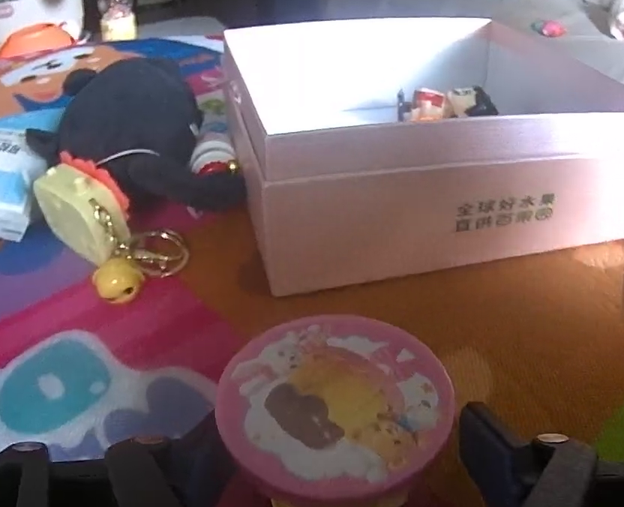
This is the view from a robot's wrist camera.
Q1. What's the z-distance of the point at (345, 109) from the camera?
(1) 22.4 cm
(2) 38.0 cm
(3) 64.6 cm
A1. (2) 38.0 cm

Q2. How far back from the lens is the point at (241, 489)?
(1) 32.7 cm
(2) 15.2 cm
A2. (2) 15.2 cm

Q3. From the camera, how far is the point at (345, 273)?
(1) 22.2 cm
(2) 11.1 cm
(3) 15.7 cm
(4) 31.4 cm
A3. (1) 22.2 cm

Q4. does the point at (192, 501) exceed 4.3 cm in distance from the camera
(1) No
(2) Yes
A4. (2) Yes

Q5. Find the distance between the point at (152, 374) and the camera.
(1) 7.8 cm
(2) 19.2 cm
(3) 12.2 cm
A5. (2) 19.2 cm

